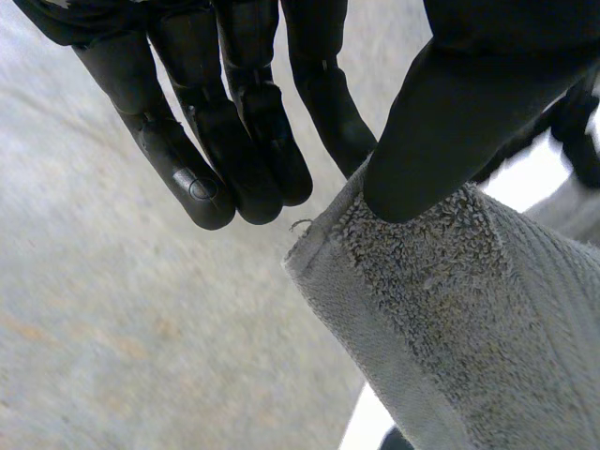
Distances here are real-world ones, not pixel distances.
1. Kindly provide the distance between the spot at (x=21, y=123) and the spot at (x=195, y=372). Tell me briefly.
About 21.7 inches apart.
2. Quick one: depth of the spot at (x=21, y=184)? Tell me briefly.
Depth: 25.2 inches.
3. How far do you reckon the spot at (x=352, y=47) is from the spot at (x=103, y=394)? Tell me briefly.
I get 34.8 inches.
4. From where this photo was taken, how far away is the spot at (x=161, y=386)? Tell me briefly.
Close to 25.6 inches.
